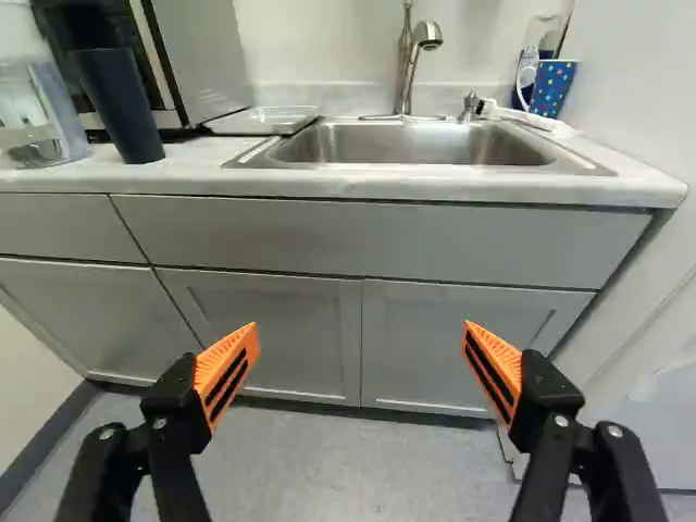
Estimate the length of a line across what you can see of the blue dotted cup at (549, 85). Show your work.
True size ≈ 8.0 cm
Edge pixels: (535, 81), (567, 90)
Size in the image = √((567 - 535)² + (90 - 81)²) = 33 px
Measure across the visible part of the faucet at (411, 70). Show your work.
True size ≈ 25.0 cm
Edge pixels: (393, 111), (434, 22)
Size in the image = √((434 - 393)² + (111 - 22)²) = 98 px
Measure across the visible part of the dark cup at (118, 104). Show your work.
True size ≈ 7.7 cm
Edge pixels: (98, 111), (146, 95)
Size in the image = √((146 - 98)² + (111 - 95)²) = 51 px
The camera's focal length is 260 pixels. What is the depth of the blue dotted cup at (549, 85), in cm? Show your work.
Distance = focal length · true size / size in the image = 260 · 8.0 / 33 = 63.0 cm
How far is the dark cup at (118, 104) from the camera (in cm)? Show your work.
Distance = focal length · true size / size in the image = 260 · 7.7 / 51 = 39.3 cm
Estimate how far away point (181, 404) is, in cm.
10.6
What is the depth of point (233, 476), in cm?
76.4
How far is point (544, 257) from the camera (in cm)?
44.1
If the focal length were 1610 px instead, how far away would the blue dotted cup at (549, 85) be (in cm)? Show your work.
Distance = focal length · true size / size in the image = 1610 · 8.0 / 33 = 390.3 cm
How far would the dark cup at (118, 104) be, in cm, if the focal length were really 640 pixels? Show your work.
Distance = focal length · true size / size in the image = 640 · 7.7 / 51 = 96.6 cm
